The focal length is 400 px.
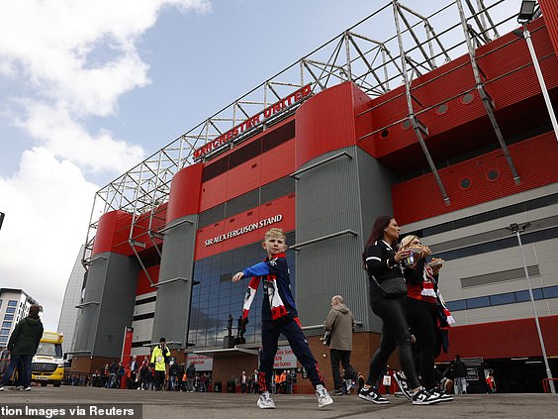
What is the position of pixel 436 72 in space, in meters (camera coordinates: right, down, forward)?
(9.05, -7.83, 22.89)

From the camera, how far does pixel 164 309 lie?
32131 mm

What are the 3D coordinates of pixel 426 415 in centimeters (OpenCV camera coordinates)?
(110, 153, 296)

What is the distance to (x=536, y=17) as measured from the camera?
64.4ft

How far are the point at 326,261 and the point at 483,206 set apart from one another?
852cm

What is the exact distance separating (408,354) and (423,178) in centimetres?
2037

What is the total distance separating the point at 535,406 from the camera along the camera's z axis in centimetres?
361

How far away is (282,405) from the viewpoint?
15.8 ft

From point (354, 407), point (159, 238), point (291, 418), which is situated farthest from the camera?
point (159, 238)

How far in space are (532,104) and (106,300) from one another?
37.4m

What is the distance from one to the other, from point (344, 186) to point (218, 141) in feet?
55.6

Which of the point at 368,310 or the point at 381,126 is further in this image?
the point at 381,126

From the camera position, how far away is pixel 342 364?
8319mm

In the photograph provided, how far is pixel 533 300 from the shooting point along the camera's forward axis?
17746mm

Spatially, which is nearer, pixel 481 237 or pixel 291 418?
pixel 291 418

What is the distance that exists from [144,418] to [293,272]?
22.1 m

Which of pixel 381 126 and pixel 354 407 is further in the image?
pixel 381 126

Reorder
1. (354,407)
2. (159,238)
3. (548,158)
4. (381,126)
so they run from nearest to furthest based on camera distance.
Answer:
(354,407) → (548,158) → (381,126) → (159,238)

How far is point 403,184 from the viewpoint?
24.1 m

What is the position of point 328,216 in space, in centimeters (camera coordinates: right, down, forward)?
(283, 39, 2267)

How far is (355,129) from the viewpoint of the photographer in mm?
23202

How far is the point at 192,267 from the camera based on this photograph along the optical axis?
106 feet

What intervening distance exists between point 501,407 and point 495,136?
67.4 feet
